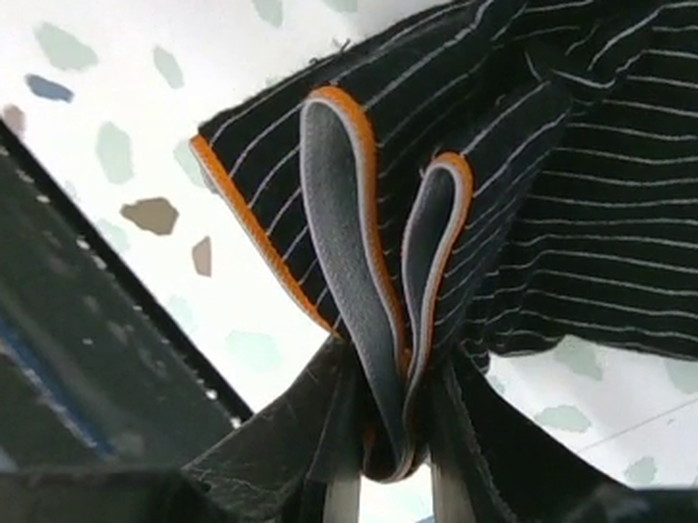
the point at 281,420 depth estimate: 9.7 cm.
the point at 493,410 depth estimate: 9.9 cm.
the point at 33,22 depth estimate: 21.4 cm.
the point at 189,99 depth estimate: 20.2 cm.
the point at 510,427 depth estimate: 9.2 cm.
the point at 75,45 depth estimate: 21.1 cm.
